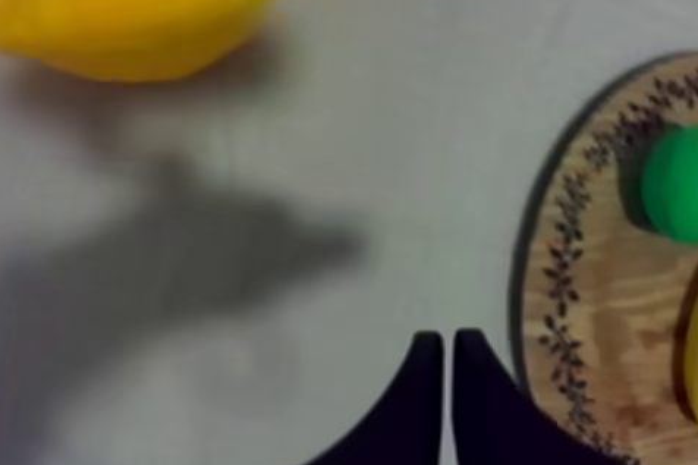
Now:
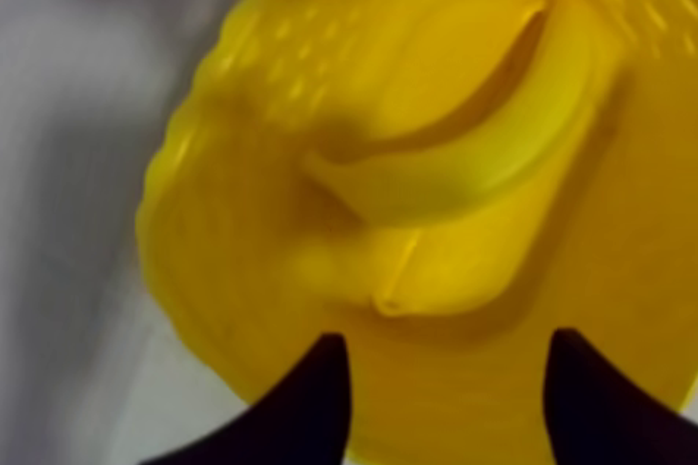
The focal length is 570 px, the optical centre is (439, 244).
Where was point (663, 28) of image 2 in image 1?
out of view
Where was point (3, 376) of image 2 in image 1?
out of view
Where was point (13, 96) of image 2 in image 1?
out of view
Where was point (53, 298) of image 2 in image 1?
out of view
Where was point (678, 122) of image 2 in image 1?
out of view
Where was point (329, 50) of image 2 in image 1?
out of view
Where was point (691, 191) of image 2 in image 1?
out of view
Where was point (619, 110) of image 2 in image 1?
out of view
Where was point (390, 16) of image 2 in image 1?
out of view
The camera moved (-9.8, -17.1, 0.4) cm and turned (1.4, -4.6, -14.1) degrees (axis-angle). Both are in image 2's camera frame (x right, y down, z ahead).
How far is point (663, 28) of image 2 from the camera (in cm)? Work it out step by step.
Match in image 1: out of view, so can't triangulate
Depth: about 24.2 cm
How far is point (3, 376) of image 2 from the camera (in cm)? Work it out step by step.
Match in image 1: out of view, so can't triangulate
Depth: about 26.1 cm
